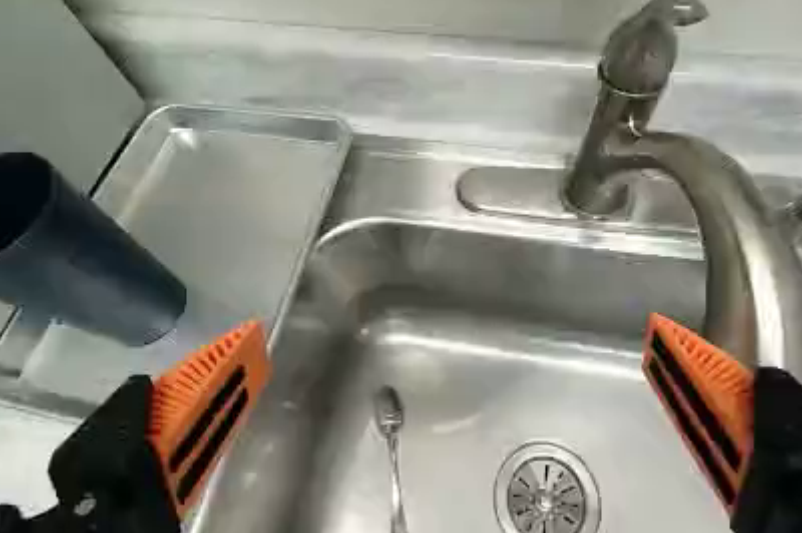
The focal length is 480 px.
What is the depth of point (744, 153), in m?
0.479
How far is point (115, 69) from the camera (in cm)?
47.3
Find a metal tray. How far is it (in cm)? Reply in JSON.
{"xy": [221, 189], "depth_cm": 50.1}
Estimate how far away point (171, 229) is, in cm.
47.9
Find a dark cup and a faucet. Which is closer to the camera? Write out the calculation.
Dark cup: at (29, 265), depth ≈ 28.6 cm
Faucet: at (760, 311), depth ≈ 20.4 cm
Depths: 20.4 < 28.6
Answer: faucet
